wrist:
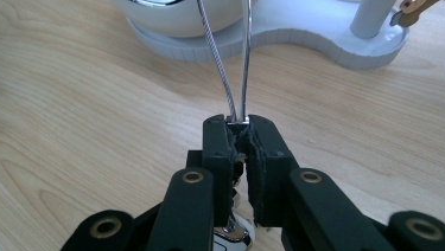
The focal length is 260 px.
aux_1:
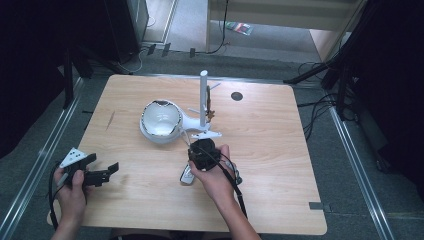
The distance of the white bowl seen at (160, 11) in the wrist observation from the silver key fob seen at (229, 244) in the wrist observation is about 142 mm.
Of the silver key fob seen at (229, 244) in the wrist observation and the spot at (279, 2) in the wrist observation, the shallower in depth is the silver key fob seen at (229, 244) in the wrist observation.
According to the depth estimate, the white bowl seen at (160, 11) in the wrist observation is 155 mm from the camera.
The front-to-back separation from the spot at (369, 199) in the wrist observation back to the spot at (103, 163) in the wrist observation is 32 mm.
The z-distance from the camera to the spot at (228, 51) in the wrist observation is 211 mm.
